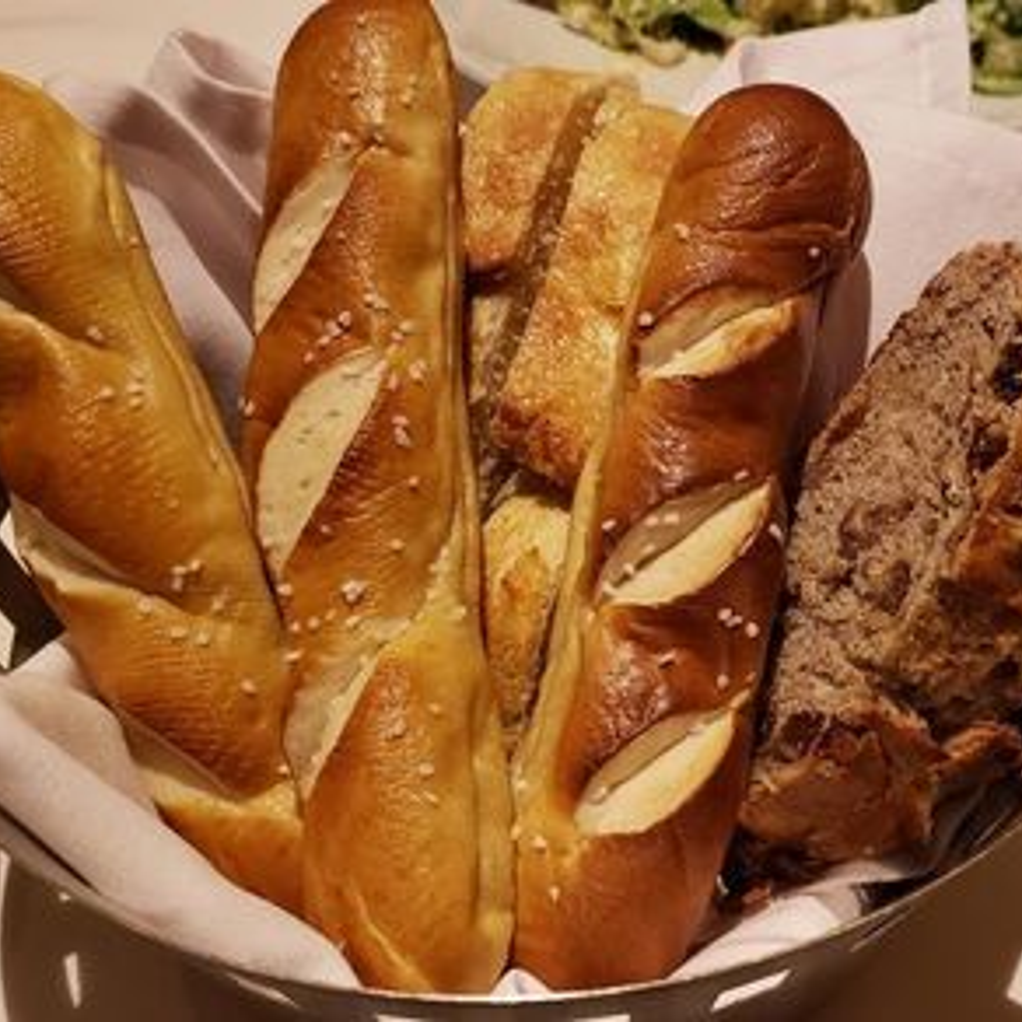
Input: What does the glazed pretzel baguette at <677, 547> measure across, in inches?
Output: approximately 1.6in
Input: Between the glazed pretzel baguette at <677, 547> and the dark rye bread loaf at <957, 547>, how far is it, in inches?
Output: approximately 2.1in
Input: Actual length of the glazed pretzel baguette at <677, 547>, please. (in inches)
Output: approximately 6.8in
